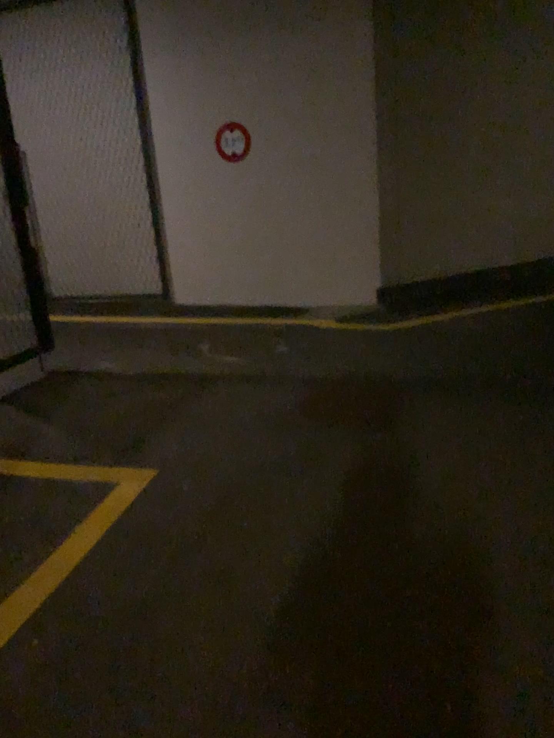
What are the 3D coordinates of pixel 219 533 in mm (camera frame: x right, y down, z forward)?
(-246, 753, 2707)

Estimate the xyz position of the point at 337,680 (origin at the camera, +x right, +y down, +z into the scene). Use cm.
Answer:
(19, 97, 188)

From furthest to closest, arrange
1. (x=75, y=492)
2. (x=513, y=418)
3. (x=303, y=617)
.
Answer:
(x=513, y=418) → (x=75, y=492) → (x=303, y=617)

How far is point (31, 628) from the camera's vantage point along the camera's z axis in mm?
2217

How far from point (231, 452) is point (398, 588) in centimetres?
143

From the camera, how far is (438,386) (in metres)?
4.29

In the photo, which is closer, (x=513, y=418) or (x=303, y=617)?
(x=303, y=617)

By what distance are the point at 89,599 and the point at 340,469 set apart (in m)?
1.39

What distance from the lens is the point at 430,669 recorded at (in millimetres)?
1895

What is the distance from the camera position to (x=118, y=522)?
2.86 meters

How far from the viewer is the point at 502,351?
489cm

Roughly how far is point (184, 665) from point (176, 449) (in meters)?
1.67

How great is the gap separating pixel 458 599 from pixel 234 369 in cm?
304

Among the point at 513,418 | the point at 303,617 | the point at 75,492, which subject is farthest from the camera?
the point at 513,418

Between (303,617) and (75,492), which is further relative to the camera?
(75,492)

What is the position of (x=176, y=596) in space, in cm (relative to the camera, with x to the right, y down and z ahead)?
(-37, 88, 232)

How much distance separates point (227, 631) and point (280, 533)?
0.61 m

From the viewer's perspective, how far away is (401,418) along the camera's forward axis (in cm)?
381

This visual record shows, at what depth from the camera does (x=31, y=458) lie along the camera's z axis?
357 centimetres

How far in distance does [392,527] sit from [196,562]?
0.84 meters

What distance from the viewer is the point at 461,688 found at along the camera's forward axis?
5.95ft

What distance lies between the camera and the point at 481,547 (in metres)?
2.47
